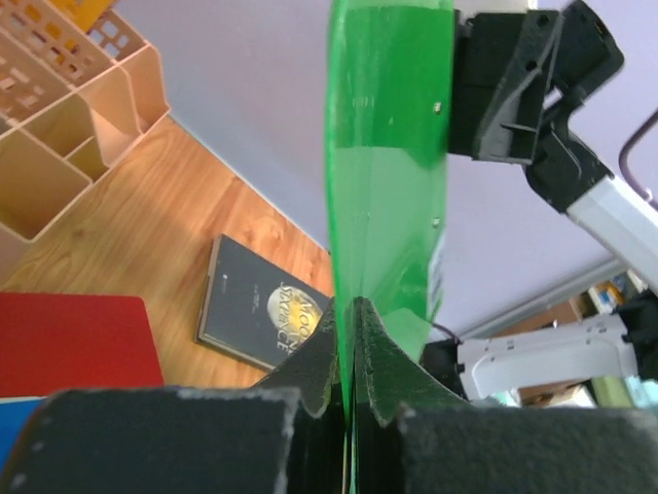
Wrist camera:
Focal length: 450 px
Quick one: depth of the spot at (x=319, y=245)? Answer: 0.773 m
Quick one: depth of the spot at (x=636, y=54)? Answer: 0.568 m
Quick one: depth of the spot at (x=99, y=285)? Answer: 0.424 m
Quick one: depth of the spot at (x=466, y=170)? Answer: 0.741 m
Quick one: depth of the spot at (x=9, y=254)? Answer: 0.311 m
